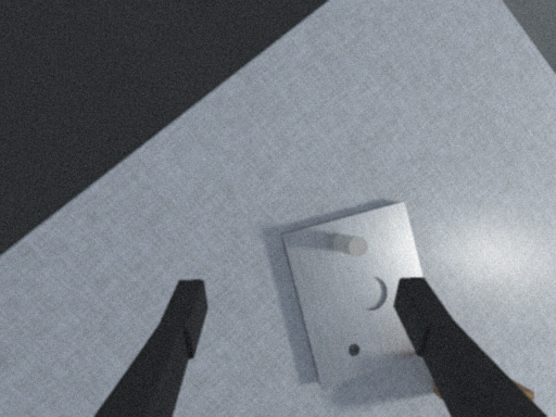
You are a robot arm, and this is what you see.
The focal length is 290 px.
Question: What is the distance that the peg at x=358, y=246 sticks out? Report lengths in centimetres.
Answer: 3.7

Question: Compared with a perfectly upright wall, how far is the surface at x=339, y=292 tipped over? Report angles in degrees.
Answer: 90

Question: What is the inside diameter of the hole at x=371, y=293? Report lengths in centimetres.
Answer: 3.3

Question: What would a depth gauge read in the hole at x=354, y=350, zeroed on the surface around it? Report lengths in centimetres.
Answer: 0.9

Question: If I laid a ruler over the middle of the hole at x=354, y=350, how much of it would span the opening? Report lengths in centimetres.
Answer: 1.2

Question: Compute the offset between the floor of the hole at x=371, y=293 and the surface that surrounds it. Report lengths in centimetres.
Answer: 0.4

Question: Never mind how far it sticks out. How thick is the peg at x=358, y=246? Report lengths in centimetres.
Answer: 1.7

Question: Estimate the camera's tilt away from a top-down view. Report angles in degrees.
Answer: 10

